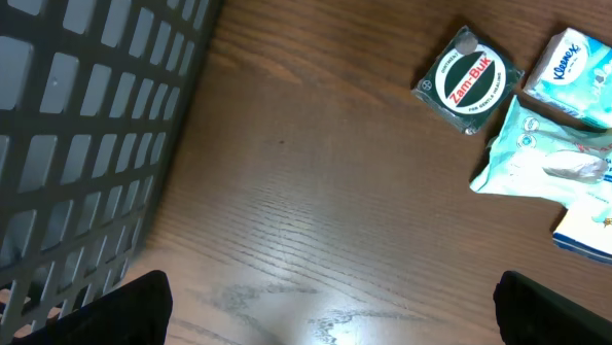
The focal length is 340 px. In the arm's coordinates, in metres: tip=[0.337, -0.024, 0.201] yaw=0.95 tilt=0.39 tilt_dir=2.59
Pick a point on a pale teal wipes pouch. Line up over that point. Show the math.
Pale teal wipes pouch: at (540, 148)
Spot straight below the gripper: (335, 195)
Error right in the image ≈ 0.161 m
Error up in the image ≈ 0.044 m
Image right, in the arm's axes = (cos(yaw), sin(yaw)) = (cos(0.95), sin(0.95)) = (0.582, 0.813)
Image up, in the arm's axes = (-sin(yaw), cos(yaw)) = (-0.813, 0.582)
Move = error right × image right + error up × image up = 0.161 × (0.582, 0.813) + 0.044 × (-0.813, 0.582) = (0.058, 0.157) m
New position = tip + move = (0.337, -0.024) + (0.058, 0.157) = (0.395, 0.133) m
Length of the move = √(0.058² + 0.157²) = 0.167 m
Lined up before the move (within 0.02 m)? 0.167 ≥ 0.02, so no
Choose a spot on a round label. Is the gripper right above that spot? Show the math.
Round label: at (469, 76)
Spot straight below the gripper: (335, 195)
Error right in the image ≈ 0.107 m
Error up in the image ≈ 0.101 m
Image right, in the arm's axes = (cos(yaw), sin(yaw)) = (cos(0.95), sin(0.95)) = (0.582, 0.813)
Image up, in the arm's axes = (-sin(yaw), cos(yaw)) = (-0.813, 0.582)
Move = error right × image right + error up × image up = 0.107 × (0.582, 0.813) + 0.101 × (-0.813, 0.582) = (-0.020, 0.146) m
New position = tip + move = (0.337, -0.024) + (-0.020, 0.146) = (0.317, 0.122) m
Length of the move = √((-0.020)² + 0.146²) = 0.147 m
Lined up (within 0.02 m)? 0.147 ≥ 0.02, so no
